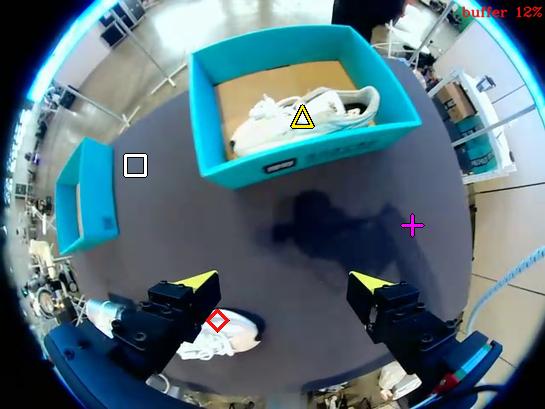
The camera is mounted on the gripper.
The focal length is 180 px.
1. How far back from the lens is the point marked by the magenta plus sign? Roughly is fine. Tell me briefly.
It's roughly 14 in from the lens.
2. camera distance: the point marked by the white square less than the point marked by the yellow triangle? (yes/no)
no
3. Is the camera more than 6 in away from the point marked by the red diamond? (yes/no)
yes
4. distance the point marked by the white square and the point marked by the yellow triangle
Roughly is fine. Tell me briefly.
Best guess: 18 in.
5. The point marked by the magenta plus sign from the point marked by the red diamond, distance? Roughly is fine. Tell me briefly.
Roughly 19 in.
